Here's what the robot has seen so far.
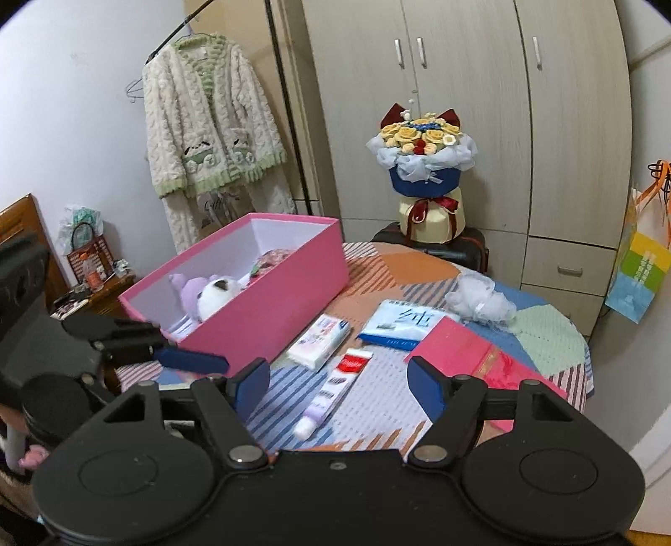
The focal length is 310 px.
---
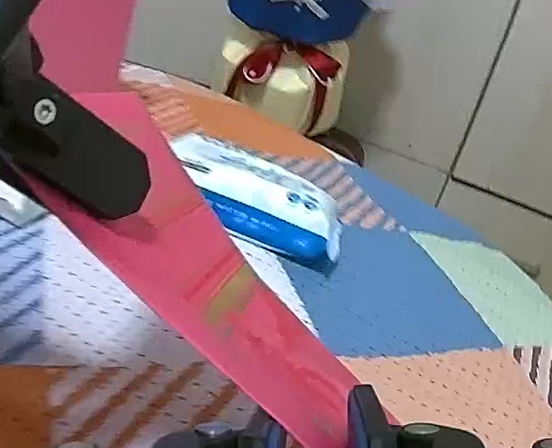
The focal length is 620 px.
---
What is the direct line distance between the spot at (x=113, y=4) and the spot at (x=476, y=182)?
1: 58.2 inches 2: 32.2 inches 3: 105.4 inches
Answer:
2
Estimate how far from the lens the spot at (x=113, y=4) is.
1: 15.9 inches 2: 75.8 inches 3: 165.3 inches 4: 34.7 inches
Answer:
1
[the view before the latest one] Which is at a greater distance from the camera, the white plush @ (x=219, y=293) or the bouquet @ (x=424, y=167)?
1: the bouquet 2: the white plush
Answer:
1
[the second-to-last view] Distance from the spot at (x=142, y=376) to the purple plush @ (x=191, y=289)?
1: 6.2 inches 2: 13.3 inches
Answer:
1
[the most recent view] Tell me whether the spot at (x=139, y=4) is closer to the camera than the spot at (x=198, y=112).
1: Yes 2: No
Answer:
2
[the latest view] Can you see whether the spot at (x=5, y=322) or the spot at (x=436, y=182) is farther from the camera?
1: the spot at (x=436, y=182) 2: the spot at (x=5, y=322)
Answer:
1
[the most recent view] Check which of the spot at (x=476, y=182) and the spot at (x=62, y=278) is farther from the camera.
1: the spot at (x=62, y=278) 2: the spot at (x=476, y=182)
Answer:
2
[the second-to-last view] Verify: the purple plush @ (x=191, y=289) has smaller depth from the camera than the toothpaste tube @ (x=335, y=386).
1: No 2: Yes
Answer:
1
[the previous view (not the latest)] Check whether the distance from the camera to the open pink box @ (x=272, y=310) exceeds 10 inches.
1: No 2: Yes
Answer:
2
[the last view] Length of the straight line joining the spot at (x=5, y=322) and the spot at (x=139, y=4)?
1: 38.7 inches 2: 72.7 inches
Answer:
1
